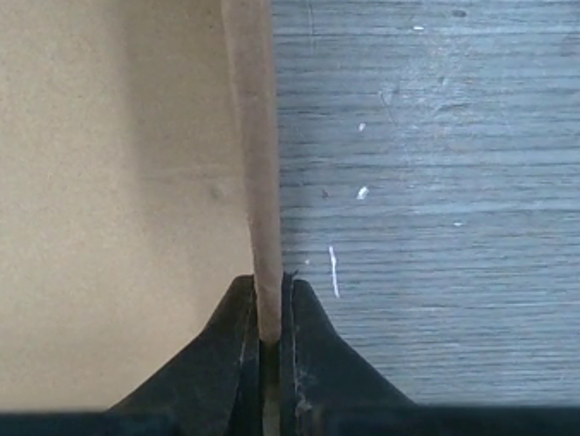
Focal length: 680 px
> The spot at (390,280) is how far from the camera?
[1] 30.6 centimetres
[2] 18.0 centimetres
[2]
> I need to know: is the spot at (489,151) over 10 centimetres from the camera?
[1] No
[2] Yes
[2]
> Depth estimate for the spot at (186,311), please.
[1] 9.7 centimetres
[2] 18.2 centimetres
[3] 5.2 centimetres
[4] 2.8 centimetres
[2]
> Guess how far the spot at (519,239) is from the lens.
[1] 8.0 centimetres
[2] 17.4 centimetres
[2]
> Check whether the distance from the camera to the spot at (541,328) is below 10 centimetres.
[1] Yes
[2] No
[2]
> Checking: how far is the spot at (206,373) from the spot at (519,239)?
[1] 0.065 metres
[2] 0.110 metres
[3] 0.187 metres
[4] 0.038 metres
[2]
